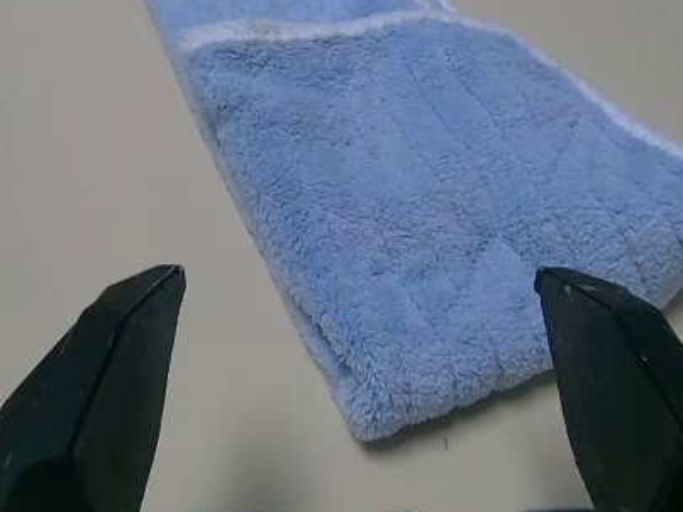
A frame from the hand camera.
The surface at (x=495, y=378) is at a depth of 6.9in.
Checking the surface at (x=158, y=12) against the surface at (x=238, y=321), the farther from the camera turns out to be the surface at (x=158, y=12).
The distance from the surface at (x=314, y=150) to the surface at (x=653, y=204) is 4.0in.
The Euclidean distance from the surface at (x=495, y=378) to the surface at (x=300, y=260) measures 2.3in.
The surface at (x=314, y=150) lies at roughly 8.1in from the camera.
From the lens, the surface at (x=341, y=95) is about 8.7in away.
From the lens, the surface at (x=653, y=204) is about 8.0in away.
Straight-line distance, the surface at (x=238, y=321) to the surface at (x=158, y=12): 5.1in.
